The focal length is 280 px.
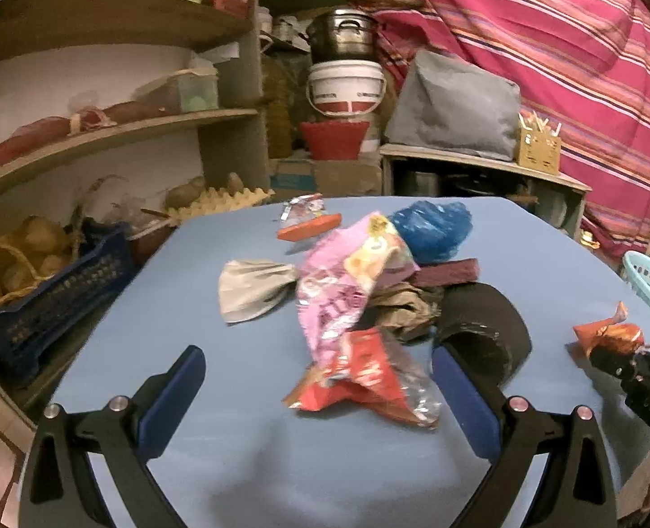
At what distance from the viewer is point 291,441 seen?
0.144 metres

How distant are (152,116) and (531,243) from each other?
0.741 metres

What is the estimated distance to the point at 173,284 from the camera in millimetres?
307

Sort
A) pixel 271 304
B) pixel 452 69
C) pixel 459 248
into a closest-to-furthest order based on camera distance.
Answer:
pixel 271 304 < pixel 459 248 < pixel 452 69

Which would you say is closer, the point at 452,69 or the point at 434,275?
the point at 434,275

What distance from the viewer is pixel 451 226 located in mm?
210

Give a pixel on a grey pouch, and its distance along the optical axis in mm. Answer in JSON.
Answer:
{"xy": [254, 288], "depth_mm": 255}

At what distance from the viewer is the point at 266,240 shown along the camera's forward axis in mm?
396

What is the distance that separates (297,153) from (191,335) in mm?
920

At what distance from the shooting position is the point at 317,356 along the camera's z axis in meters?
0.179

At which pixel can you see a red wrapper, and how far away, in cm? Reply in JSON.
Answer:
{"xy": [361, 383], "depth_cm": 12.3}

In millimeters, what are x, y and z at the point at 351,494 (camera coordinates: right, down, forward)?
(16, 126, 112)

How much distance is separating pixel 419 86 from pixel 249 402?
1.034 m

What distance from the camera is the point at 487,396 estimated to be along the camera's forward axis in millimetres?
70

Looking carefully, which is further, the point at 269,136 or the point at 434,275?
the point at 269,136

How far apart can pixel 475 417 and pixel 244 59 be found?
93.1 centimetres

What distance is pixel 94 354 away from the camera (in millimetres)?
195

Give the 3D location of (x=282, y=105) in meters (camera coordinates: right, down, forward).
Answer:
(-0.155, -0.590, 0.900)

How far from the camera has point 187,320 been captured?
247 millimetres
